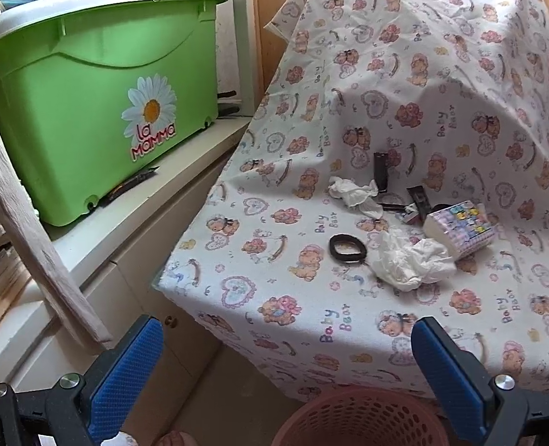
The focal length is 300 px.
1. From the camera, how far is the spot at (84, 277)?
about 27.6 cm
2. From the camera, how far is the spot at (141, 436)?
about 39.0 cm
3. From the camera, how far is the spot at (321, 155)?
about 35.6 cm
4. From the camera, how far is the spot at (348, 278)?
about 25.7 cm
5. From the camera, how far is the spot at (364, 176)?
about 35.7 cm
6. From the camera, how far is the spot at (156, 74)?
about 36.0 cm
